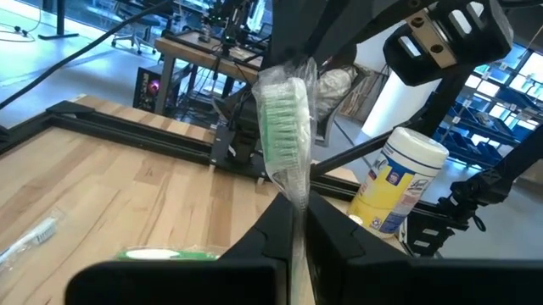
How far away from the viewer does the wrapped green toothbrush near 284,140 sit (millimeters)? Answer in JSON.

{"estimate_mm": 94}

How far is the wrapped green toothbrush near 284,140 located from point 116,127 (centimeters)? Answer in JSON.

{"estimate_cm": 58.6}

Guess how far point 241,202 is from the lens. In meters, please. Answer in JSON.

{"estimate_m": 0.515}

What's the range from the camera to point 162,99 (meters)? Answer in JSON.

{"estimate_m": 1.855}

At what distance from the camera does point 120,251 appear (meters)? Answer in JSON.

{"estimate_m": 0.338}

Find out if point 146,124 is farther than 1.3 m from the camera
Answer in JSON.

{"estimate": false}

